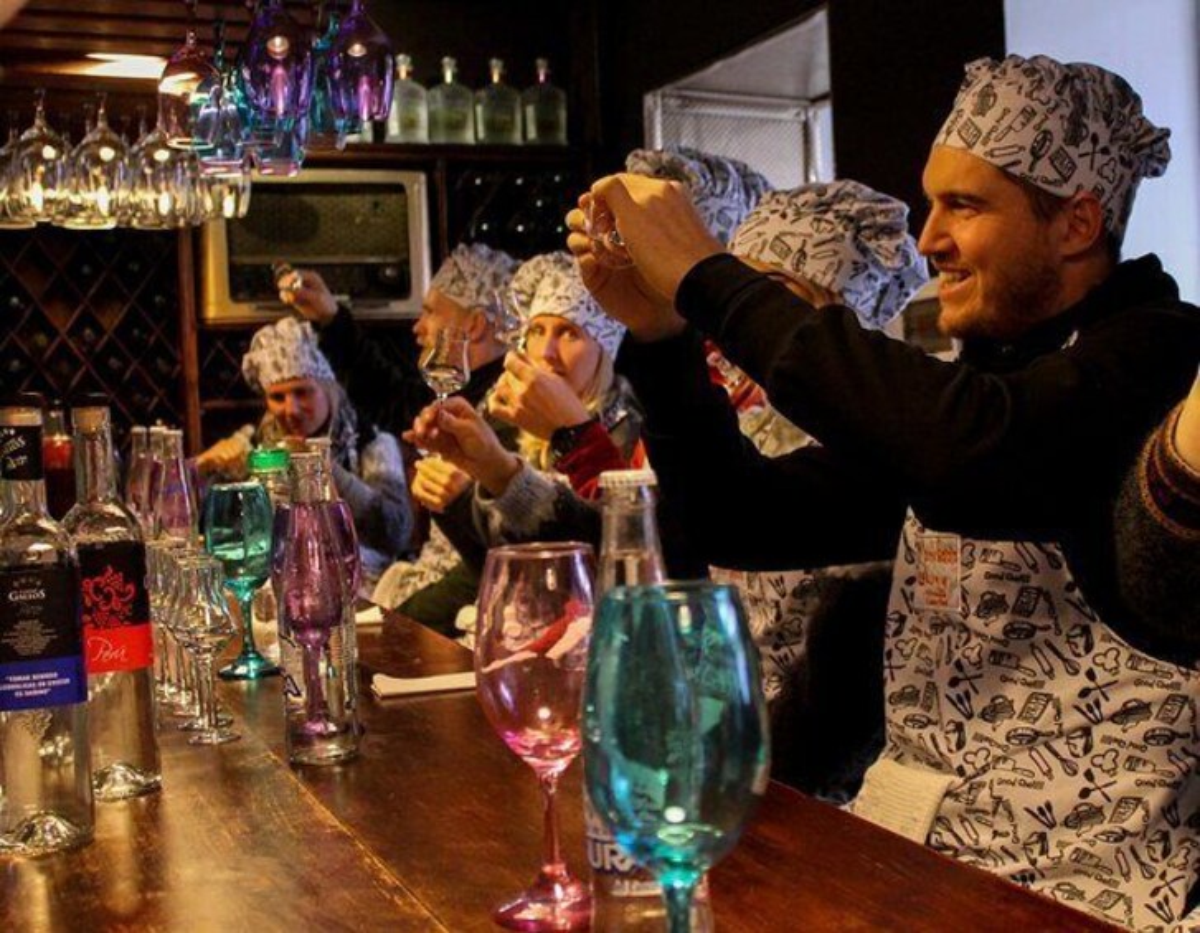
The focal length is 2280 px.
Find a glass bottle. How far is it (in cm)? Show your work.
Pixel: (628, 568)
Opposite edges: (628, 469), (631, 932)
Size in the image = √((631 - 628)² + (932 - 469)²) = 463 px
Actual size ≈ 24.7 cm
Depth = focal length × actual size / size in the image = 2280 × 24.7 / 463 = 121.6 cm
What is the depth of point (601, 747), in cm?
109.5
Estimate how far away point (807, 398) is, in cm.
178.2
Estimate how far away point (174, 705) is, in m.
2.036
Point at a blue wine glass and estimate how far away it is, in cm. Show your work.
Pixel: (675, 730)
Opposite edges: (669, 585), (682, 932)
Size in the image = √((682 - 669)² + (932 - 585)²) = 347 px
Actual size ≈ 16.5 cm
Depth = focal length × actual size / size in the image = 2280 × 16.5 / 347 = 108.4 cm
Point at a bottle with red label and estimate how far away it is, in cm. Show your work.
Pixel: (113, 616)
Opposite edges: (89, 395), (129, 795)
Size in the image = √((129 - 89)² + (795 - 395)²) = 402 px
Actual size ≈ 29.6 cm
Depth = focal length × actual size / size in the image = 2280 × 29.6 / 402 = 167.9 cm
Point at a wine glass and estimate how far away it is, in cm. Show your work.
Pixel: (538, 697)
Opposite edges: (532, 545), (548, 928)
Size in the image = √((548 - 532)² + (928 - 545)²) = 383 px
Actual size ≈ 22.3 cm
Depth = focal length × actual size / size in the image = 2280 × 22.3 / 383 = 132.8 cm
